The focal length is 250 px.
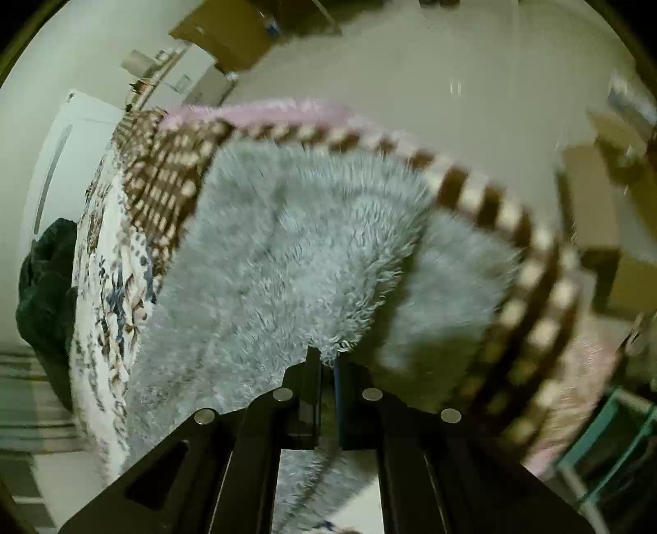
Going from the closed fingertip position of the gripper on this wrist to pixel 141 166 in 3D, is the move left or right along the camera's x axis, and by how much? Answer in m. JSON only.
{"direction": "left", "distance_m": 0.469}

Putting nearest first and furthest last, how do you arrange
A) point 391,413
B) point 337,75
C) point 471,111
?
point 391,413, point 471,111, point 337,75

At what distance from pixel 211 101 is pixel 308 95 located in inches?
33.42

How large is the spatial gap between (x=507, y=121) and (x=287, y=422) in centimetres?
101.2

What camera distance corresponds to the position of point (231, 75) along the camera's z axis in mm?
1318

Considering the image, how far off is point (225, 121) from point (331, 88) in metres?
0.917

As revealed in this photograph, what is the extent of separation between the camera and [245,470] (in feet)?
0.147

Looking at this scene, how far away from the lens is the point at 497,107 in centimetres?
60.1

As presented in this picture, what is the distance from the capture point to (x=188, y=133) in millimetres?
374

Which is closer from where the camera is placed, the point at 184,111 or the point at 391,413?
the point at 391,413

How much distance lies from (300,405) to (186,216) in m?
0.328

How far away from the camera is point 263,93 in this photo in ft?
3.771

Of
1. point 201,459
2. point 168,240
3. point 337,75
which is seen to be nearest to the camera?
point 201,459

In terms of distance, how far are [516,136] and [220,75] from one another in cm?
180.1

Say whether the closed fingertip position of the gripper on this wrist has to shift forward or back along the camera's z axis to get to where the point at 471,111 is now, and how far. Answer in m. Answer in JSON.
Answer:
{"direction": "forward", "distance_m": 0.513}

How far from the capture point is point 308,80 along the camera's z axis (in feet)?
3.358

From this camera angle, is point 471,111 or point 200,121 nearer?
point 200,121

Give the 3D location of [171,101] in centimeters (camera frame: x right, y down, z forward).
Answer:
(-96.2, -108.8, 104.6)

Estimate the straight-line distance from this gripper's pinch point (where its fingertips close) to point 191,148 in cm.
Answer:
41.2

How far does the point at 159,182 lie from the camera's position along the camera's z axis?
385 millimetres

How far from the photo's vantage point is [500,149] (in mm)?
600

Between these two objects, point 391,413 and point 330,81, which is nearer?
point 391,413

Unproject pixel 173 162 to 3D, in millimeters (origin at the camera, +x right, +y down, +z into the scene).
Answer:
(-289, -215, 373)

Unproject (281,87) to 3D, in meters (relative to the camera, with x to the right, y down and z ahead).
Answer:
(-0.259, -1.058, 1.098)

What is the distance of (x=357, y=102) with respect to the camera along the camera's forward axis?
0.875m

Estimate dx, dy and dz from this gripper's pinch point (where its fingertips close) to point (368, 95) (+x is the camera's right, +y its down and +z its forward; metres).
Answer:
(0.167, -0.806, 0.726)

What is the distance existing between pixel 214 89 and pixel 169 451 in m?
1.977
